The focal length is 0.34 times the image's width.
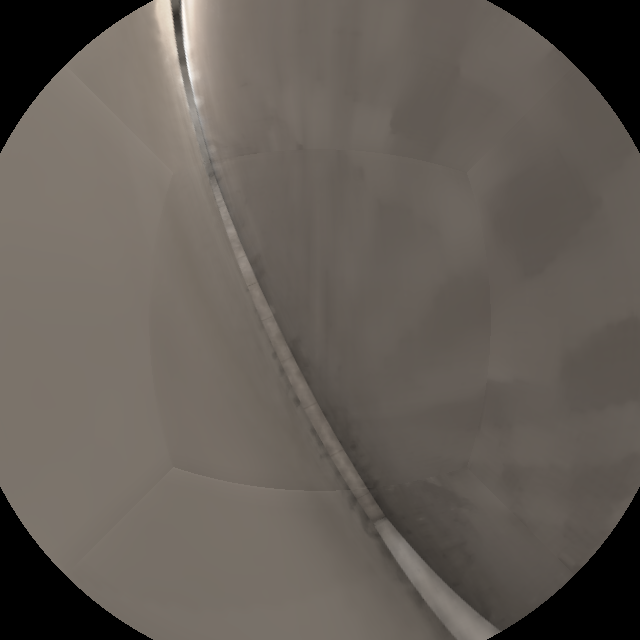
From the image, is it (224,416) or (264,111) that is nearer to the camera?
(224,416)

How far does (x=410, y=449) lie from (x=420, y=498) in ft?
0.317

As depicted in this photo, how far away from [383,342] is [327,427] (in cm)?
110.6

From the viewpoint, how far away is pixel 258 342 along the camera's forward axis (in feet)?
1.253

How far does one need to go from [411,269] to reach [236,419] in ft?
0.294

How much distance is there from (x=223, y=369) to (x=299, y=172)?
11.8 centimetres

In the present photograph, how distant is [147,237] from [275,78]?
114 millimetres

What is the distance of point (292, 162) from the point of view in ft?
0.356

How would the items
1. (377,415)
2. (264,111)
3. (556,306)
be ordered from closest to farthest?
(556,306)
(264,111)
(377,415)

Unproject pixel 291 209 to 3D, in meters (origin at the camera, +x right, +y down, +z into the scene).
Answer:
(-0.022, -0.085, 0.151)

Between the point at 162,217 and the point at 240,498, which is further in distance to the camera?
the point at 162,217

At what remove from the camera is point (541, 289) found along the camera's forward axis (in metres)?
0.028

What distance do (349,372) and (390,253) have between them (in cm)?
15.0

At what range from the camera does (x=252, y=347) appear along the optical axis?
0.261m

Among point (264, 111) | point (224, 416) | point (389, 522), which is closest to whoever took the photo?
point (224, 416)

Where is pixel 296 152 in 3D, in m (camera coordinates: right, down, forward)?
(-0.013, -0.095, 0.097)

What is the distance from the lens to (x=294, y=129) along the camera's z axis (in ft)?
0.279

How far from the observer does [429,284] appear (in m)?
0.063

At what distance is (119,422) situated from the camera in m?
0.022

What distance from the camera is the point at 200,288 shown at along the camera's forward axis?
0.120 metres

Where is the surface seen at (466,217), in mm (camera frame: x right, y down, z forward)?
(35, -24, 39)

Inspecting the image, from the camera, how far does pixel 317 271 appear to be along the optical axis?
0.161m

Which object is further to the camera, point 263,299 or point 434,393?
point 263,299
